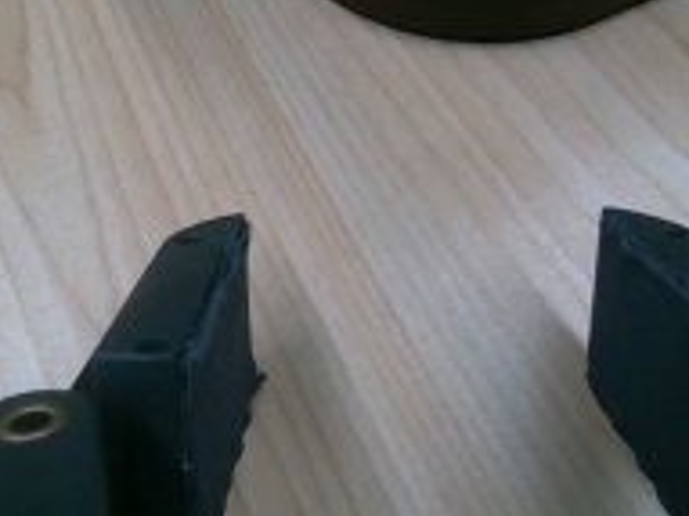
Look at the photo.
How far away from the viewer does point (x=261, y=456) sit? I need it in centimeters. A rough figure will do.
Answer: About 10 centimeters.
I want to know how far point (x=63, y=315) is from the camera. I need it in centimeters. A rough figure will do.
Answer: About 11 centimeters.
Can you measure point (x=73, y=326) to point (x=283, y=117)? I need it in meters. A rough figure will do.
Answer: About 0.05 meters.
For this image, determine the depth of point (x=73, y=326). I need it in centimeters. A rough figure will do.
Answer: About 11 centimeters.
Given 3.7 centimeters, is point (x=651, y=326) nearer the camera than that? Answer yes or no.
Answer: No.
